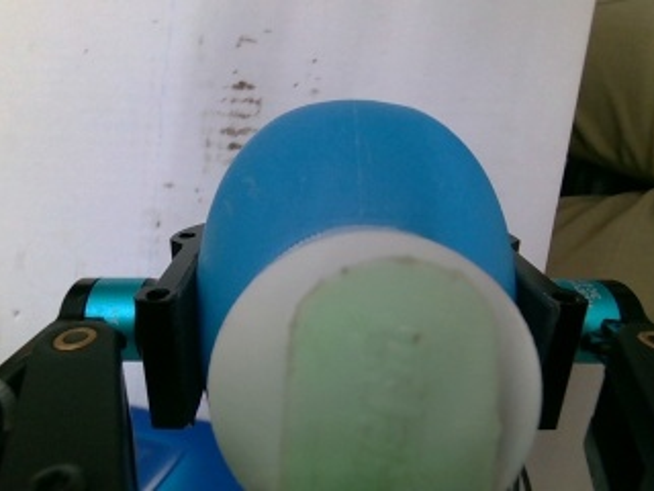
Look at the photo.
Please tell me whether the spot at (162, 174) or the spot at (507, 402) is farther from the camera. spot at (162, 174)
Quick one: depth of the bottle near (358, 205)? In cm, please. 7.4
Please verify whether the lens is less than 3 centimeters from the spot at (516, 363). no
